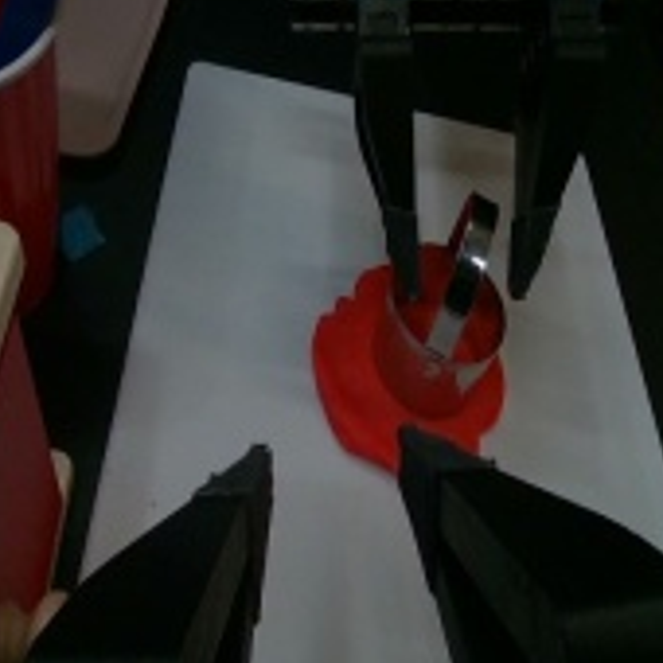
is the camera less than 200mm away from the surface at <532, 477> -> nope
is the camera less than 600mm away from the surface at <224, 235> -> yep
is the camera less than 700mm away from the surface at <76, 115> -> yep
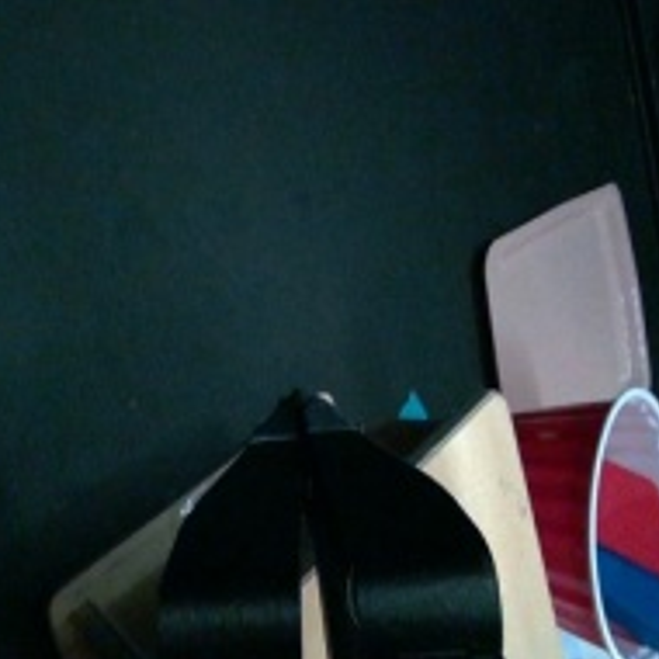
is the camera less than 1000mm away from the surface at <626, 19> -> yep
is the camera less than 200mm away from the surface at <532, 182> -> nope
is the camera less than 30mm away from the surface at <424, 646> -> nope
